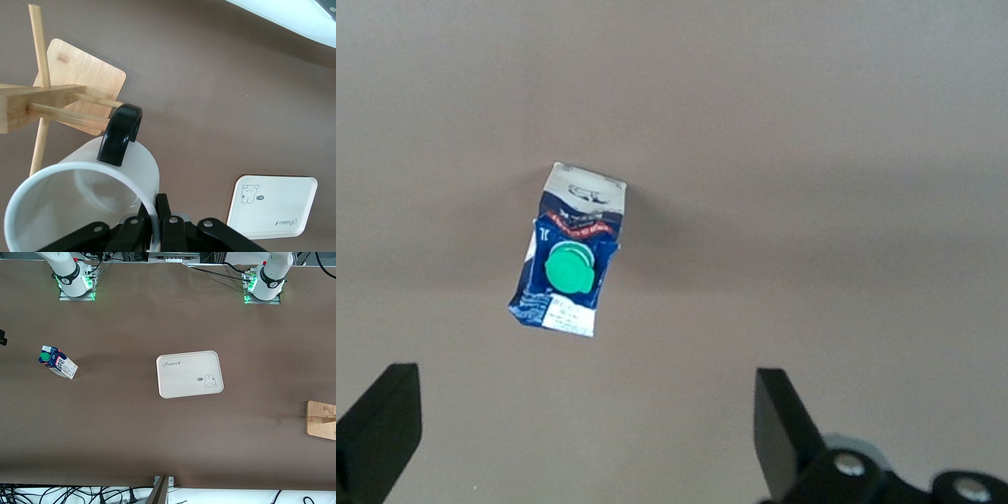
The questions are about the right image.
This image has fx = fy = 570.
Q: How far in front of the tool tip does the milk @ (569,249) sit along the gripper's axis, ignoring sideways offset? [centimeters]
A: Approximately 22.2 cm
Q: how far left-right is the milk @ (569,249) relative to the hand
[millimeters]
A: Left: 29 mm
